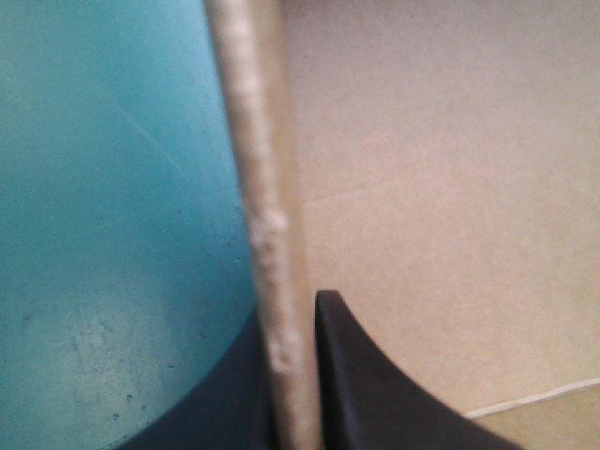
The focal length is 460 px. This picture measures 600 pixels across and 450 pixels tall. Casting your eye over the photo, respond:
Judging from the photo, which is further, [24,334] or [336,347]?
[24,334]

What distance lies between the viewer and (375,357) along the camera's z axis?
0.274ft

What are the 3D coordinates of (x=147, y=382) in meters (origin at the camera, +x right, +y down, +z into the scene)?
(-0.087, 0.107, 0.275)

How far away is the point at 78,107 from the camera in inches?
11.21

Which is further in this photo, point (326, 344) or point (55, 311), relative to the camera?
point (55, 311)

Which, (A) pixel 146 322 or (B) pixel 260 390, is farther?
(A) pixel 146 322

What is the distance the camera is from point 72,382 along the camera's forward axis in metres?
0.273

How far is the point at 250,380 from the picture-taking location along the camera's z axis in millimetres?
77

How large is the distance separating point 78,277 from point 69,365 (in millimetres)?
51

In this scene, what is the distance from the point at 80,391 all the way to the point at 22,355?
0.040 meters

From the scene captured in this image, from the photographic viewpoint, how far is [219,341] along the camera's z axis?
27.7cm

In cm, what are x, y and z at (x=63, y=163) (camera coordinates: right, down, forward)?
(-14.1, -2.3, 28.3)

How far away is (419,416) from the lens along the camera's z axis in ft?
0.211

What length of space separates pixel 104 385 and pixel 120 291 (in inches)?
2.18

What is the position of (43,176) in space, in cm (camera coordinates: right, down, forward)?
(-15.2, -1.5, 28.2)

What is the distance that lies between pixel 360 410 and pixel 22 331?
0.893ft

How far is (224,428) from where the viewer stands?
0.063 m

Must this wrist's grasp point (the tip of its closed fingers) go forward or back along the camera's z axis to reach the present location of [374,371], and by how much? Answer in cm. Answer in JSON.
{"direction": "back", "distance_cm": 4.1}

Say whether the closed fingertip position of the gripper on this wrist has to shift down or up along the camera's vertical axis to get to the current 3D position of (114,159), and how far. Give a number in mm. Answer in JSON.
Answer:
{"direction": "up", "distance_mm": 57}

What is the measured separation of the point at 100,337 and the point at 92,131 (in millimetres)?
123

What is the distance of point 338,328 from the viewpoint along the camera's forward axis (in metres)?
0.094

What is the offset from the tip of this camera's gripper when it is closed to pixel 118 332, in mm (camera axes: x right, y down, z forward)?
(-106, 46, 156)

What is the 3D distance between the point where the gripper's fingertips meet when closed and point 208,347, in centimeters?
17.5

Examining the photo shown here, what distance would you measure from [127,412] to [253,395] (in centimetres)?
24.0

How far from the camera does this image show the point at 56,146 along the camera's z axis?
0.933 feet
